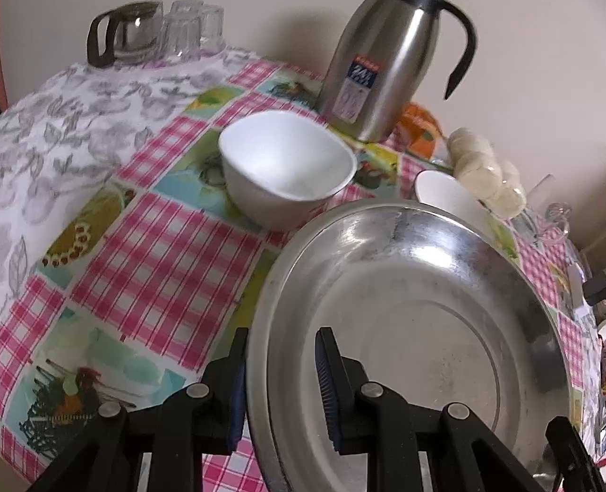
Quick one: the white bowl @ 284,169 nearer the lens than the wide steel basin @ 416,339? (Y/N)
N
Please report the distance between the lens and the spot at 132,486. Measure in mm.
45 mm
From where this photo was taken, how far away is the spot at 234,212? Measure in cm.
25.6 cm
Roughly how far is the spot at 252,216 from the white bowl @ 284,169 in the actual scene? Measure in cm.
7.6 cm
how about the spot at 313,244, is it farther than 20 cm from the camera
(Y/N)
N
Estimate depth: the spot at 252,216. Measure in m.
0.248 m
